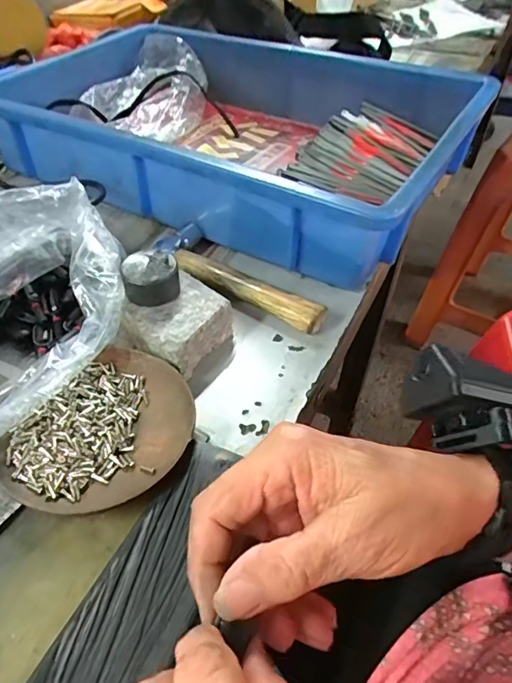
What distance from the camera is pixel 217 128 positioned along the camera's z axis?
598 mm

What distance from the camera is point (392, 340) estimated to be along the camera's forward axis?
1340mm

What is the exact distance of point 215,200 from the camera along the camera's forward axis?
0.40 meters

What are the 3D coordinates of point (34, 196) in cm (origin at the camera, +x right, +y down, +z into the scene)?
(-14.6, -9.4, 32.2)

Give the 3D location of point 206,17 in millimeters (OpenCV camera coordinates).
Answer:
(-67, -414, 675)

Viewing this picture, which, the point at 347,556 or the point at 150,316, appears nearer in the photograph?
the point at 347,556

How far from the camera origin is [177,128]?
1.906ft

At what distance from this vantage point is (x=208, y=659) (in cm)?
13.5

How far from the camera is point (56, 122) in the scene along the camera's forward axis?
16.57 inches

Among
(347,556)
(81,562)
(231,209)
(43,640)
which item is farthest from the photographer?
(231,209)

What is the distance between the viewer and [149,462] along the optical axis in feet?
0.85

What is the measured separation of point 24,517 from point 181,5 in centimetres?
68.6

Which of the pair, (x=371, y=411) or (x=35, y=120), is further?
(x=371, y=411)

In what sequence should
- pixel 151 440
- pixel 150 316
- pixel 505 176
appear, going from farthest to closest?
1. pixel 505 176
2. pixel 150 316
3. pixel 151 440

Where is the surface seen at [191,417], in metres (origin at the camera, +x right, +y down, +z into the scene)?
(-0.037, 0.044, 0.276)

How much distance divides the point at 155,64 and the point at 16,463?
0.55 m

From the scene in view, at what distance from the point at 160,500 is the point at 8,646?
3.67 inches

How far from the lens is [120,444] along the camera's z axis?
27.1cm

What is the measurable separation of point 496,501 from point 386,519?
0.06 meters

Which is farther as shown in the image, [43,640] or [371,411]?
[371,411]

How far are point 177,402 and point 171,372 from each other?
0.076 ft

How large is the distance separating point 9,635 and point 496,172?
1110mm

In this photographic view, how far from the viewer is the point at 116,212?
469 mm
